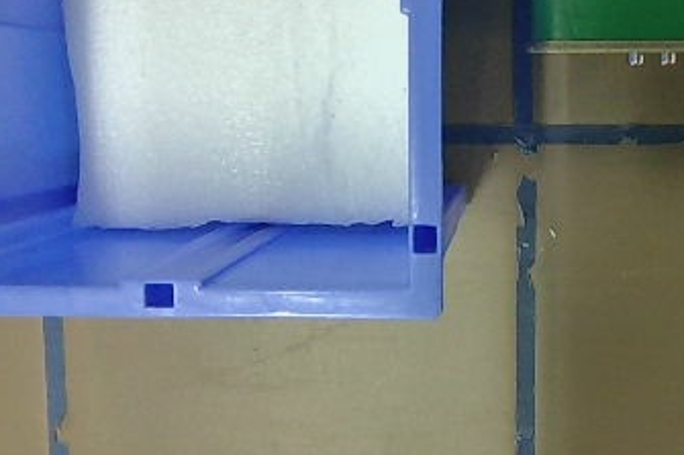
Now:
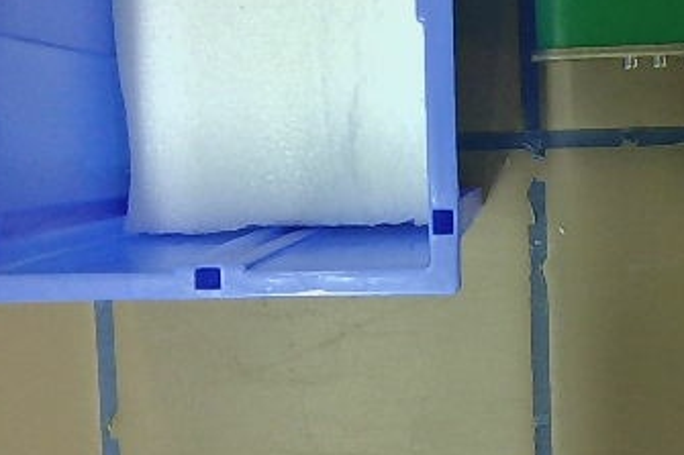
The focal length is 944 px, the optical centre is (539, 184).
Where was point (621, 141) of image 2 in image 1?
[620, 139]
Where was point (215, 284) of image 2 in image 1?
[167, 302]
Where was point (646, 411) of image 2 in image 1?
[636, 426]
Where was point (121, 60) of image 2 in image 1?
[70, 35]
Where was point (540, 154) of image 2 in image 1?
[531, 149]
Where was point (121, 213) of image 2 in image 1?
[70, 203]
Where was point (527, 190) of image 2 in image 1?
[517, 189]
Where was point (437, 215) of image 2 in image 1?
[419, 231]
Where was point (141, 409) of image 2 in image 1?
[93, 412]
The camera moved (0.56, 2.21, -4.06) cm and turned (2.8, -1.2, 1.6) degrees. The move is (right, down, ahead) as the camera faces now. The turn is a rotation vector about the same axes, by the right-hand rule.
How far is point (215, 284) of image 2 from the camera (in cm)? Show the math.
Match in image 1: (167, 302)
Lens distortion: small
Without the rotation = (167, 302) rotated by (-2.8, 1.2, -1.6) degrees = (191, 358)
Parallax in y = 358 - 284 = 74 px
Pixels from centre = 358 - 184 = 174 px
Depth = (focal length * move down - pixels from centre * move ahead) / parallax = (944 * 2.21 - 174 * (-4.06)) / 74 = (2086.24 - (-706.44)) / 74 = 2792.68 / 74 = 37.7 cm
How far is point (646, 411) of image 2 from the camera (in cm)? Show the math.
Match in image 1: (636, 426)
Lens distortion: small
Without the rotation = (636, 426) rotated by (-2.8, 1.2, -1.6) degrees = (665, 473)
Parallax in y = 473 - 411 = 62 px
Pixels from centre = 473 - 184 = 289 px
Depth = (focal length * move down - pixels from centre * move ahead) / parallax = (944 * 2.21 - 289 * (-4.06)) / 62 = (2086.24 - (-1173.34)) / 62 = 3259.58 / 62 = 52.6 cm
